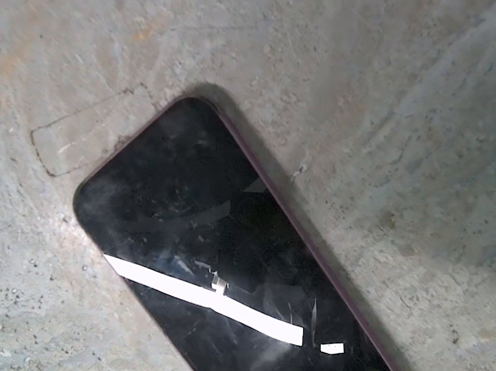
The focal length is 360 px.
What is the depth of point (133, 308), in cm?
16.0
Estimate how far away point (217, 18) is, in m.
0.123
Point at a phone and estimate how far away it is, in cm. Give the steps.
Location: (240, 283)
Edge pixels: (174, 346), (314, 241)
Size in pixels = √((314 − 174)² + (346 − 241)²) = 175 px
Actual size ≈ 7.2 cm
Distance from the camera = focal length × actual size ÷ size in pixels = 360 × 7.2 ÷ 175 = 14.8 cm
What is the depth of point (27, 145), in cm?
14.4
